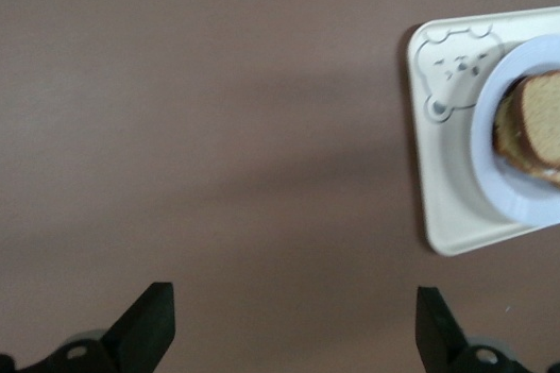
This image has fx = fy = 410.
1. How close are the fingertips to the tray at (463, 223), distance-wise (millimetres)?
That's about 375 mm.
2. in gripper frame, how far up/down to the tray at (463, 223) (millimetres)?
It's 53 mm down.
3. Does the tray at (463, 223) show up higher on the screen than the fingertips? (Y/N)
Y.
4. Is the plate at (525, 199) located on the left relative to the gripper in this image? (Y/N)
N
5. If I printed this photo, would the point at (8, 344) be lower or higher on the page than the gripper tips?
The point at (8, 344) is lower in the photo.
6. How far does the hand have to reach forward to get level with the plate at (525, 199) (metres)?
About 0.322 m, forward only.
